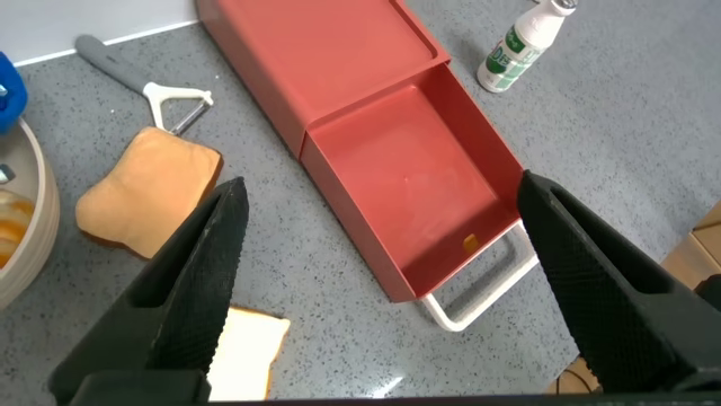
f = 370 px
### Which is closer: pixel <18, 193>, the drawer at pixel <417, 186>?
pixel <18, 193>

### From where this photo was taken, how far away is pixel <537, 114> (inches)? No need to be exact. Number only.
21

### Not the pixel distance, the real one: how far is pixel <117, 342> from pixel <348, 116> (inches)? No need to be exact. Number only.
15

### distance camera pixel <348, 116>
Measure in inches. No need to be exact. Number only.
17

